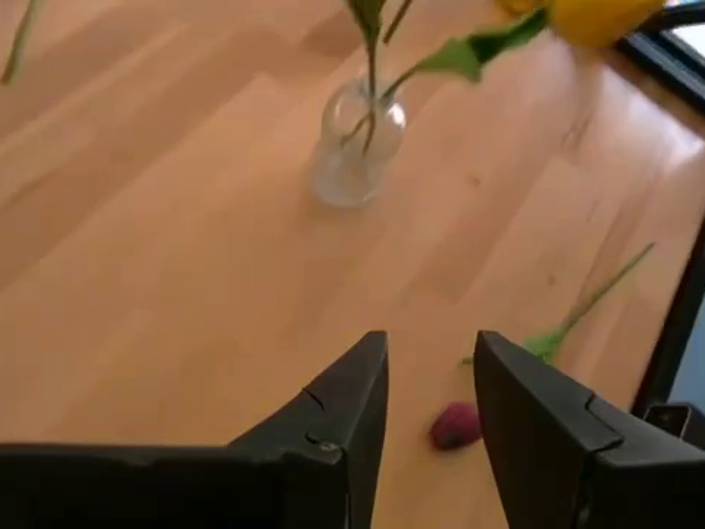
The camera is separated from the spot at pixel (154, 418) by 34.1 centimeters.
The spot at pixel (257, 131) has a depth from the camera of 43.8 centimeters.
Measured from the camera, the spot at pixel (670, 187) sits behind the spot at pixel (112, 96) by 12.2 centimeters.
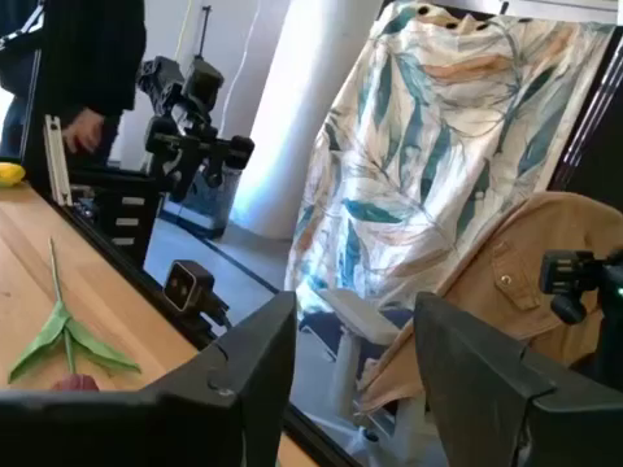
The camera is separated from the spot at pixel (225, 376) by 6.2 centimeters.
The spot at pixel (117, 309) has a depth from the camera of 44.6 centimeters.
